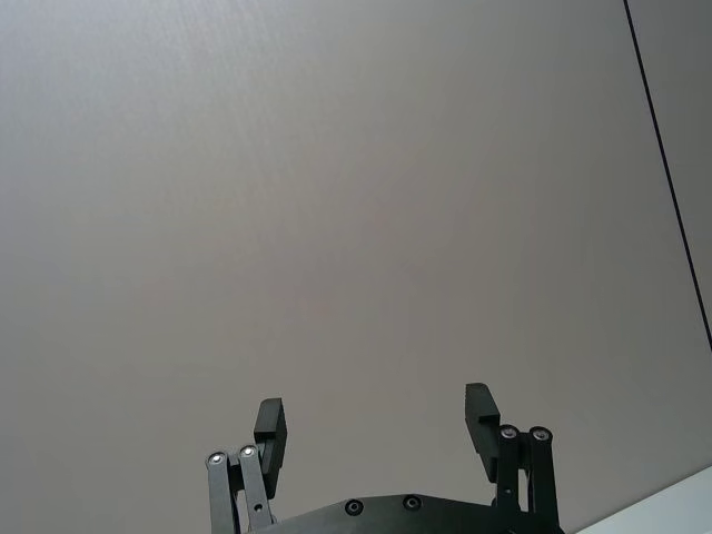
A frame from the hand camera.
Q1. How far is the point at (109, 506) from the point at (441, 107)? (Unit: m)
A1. 0.456

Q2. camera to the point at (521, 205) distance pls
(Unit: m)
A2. 0.422

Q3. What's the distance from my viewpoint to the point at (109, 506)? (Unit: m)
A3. 0.367

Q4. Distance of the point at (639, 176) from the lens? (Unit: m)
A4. 0.446

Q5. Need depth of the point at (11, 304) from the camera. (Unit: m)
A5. 0.353

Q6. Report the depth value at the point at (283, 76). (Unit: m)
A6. 0.385

